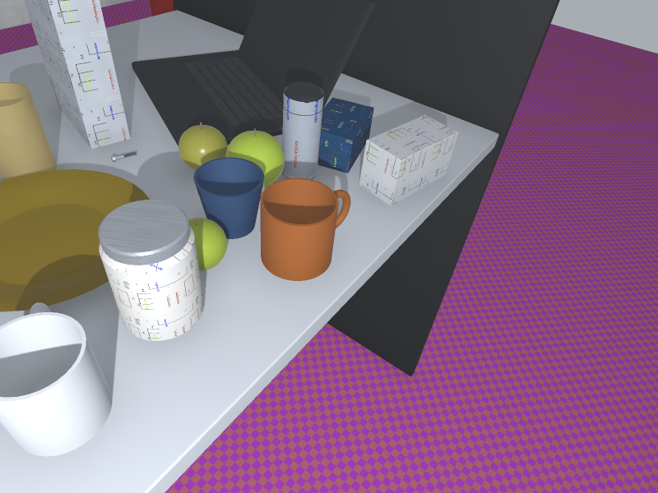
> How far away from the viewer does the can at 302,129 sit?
It's about 24.7 inches away.
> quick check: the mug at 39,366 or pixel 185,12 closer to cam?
The mug at 39,366, it seems.
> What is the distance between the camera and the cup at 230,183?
It's 23.9 inches away.
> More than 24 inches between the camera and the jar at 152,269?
nope
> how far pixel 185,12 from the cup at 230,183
I'd say 31.2 inches.
